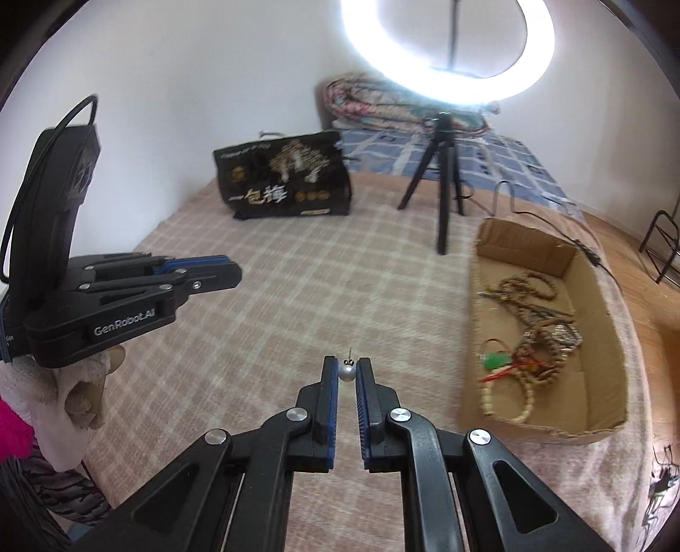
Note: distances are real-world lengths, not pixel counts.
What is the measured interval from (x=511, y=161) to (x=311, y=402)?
3.488 feet

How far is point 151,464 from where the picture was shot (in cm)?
17.0

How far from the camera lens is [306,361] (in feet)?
0.820

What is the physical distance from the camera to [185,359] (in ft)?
0.848

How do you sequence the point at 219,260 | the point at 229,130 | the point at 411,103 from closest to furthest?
the point at 219,260, the point at 229,130, the point at 411,103

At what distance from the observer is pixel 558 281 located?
284mm

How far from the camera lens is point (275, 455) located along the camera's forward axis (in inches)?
2.17

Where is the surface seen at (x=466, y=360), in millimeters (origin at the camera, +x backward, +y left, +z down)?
(-233, -122, 65)

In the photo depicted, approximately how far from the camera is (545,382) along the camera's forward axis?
0.176 m

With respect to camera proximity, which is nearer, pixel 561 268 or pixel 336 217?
pixel 561 268

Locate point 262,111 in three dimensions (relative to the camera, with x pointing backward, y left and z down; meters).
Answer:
(-0.688, 0.268, -0.616)

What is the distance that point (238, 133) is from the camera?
641mm

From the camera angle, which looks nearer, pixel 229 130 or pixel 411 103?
pixel 229 130

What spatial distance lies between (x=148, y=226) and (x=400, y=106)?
1.027 meters

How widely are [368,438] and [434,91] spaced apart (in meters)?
0.358

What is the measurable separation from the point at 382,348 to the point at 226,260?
0.166 meters

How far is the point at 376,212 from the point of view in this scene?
0.434 metres
